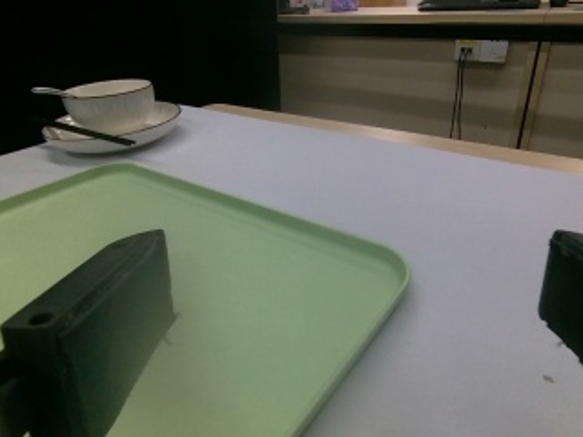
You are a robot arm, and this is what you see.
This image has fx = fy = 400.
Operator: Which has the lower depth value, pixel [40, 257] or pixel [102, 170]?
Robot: Pixel [40, 257]
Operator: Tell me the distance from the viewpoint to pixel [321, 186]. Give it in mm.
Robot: 395 millimeters
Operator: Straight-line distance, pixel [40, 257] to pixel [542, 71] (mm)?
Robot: 1511 millimeters
